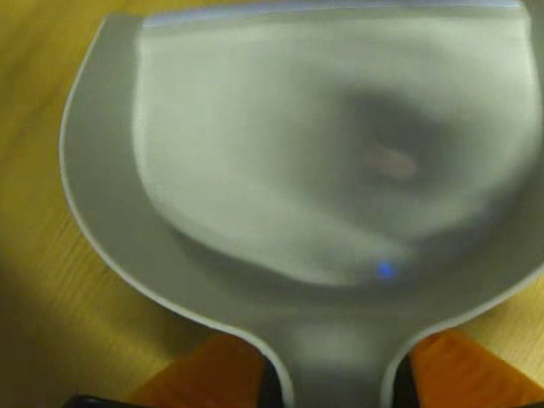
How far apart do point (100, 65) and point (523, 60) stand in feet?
0.563

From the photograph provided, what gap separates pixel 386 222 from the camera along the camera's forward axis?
14.4 cm

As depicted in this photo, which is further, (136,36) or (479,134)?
(136,36)

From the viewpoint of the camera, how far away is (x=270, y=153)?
15.7 cm

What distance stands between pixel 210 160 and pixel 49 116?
11.7 cm

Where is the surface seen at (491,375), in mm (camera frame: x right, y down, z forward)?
(53, 54, 92)

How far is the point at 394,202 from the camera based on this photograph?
14.4cm

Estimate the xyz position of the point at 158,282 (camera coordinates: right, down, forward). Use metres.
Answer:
(-0.036, 0.029, 0.129)

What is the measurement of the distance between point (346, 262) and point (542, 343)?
83 mm

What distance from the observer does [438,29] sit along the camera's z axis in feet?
0.471

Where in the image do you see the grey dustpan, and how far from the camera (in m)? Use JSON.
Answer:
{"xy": [334, 134], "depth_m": 0.153}

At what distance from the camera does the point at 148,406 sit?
9.1 centimetres

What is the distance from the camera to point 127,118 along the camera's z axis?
6.60 inches

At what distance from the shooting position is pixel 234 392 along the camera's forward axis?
0.323 ft

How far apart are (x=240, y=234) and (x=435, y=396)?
0.303ft

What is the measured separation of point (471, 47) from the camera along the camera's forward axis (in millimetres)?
140

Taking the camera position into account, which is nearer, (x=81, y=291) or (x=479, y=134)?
(x=479, y=134)
